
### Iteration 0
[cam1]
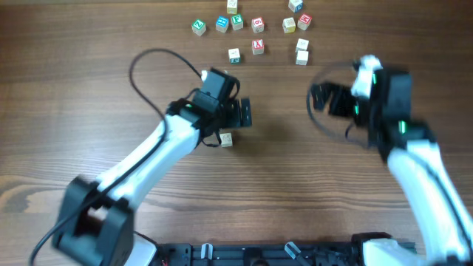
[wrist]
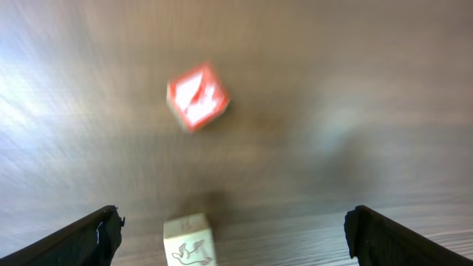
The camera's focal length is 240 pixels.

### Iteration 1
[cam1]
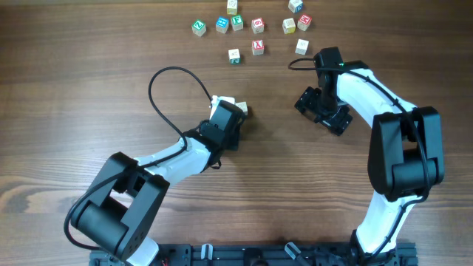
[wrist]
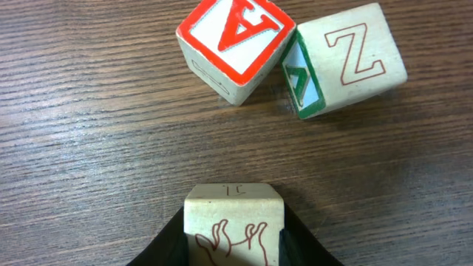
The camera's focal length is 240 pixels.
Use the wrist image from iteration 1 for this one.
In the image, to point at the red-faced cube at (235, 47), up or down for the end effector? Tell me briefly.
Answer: That's a move up.
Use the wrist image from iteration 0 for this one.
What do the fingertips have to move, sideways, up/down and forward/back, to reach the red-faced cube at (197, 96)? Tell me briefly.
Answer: 25 mm left, 25 mm up and 80 mm forward, relative to the hand.
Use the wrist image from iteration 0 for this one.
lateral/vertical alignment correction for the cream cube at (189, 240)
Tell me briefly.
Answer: Just 31 mm left and 61 mm down.
